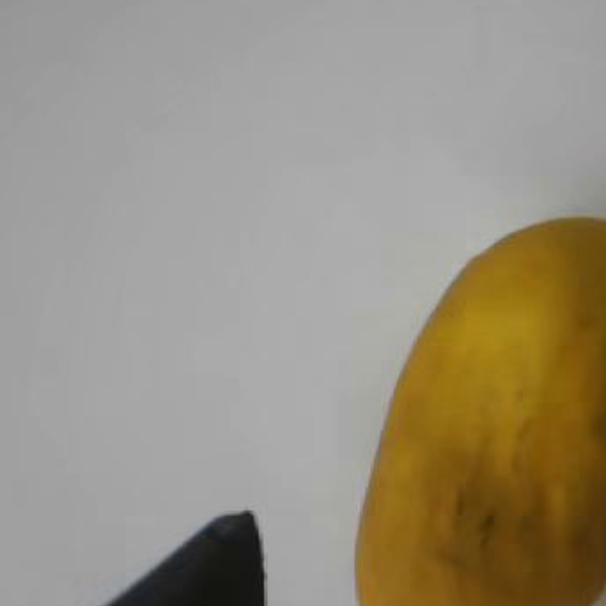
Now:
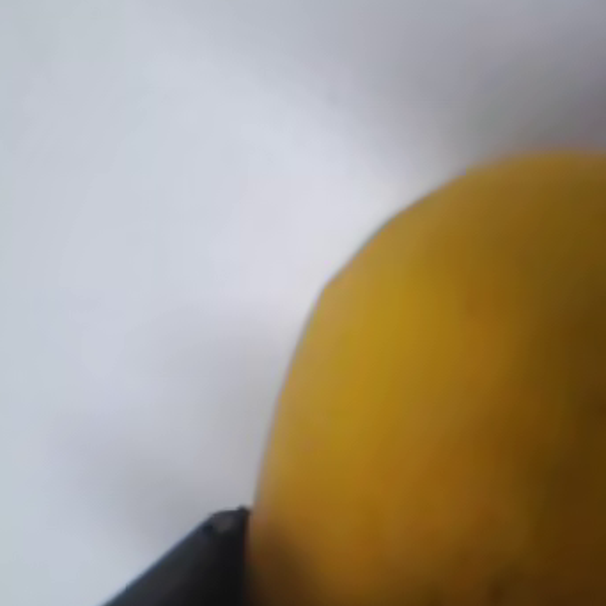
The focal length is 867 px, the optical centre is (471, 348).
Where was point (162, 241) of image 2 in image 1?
[405, 229]
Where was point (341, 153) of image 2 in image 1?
[512, 205]
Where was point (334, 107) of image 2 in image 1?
[515, 181]
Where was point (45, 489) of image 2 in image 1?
[296, 350]
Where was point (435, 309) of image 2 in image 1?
[545, 260]
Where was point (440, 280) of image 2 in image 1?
[550, 250]
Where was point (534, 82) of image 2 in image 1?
out of view
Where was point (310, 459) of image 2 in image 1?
[470, 314]
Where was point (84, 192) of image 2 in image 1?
[374, 195]
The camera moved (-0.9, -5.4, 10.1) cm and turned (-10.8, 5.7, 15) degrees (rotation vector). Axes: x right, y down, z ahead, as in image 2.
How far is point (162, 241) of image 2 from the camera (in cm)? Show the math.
Same point in image 1: (405, 229)
Lens distortion: small
Without the rotation = (405, 229) rotated by (10.8, -5.7, -15) degrees = (261, 89)
Shift in y = 89 - 241 = -152 px
Pixels from centre = 89 - 348 = -259 px
Depth = (focal length * move down - pixels from centre * move ahead) / shift = (867 * (-5.4) - (-259) * 10.1) / (-152) = (-4681.8 - (-2615.9)) / (-152) = -2065.9 / (-152) = 13.6 cm
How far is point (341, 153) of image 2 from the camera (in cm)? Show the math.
Same point in image 1: (512, 205)
Lens distortion: small
Without the rotation = (512, 205) rotated by (10.8, -5.7, -15) degrees = (364, 36)
Shift in y = 36 - 153 = -117 px
Pixels from centre = 36 - 348 = -312 px
Depth = (focal length * move down - pixels from centre * move ahead) / shift = (867 * (-5.4) - (-312) * 10.1) / (-117) = (-4681.8 - (-3151.2)) / (-117) = -1530.6 / (-117) = 13.1 cm
